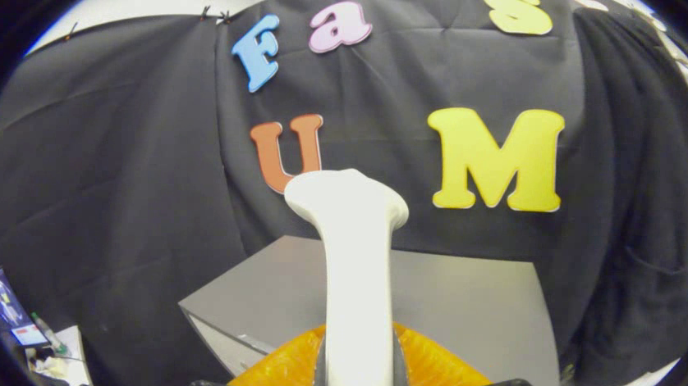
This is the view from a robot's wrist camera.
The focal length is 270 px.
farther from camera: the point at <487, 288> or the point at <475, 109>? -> The point at <475, 109>
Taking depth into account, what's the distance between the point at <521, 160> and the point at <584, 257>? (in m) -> Around 0.351 m
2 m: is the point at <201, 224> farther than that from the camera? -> Nope
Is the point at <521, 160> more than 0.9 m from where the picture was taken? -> Nope
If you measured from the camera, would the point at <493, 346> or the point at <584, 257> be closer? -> The point at <493, 346>
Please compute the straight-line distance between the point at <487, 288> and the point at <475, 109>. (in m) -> Around 0.520 m
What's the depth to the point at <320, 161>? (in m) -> Around 0.854 m
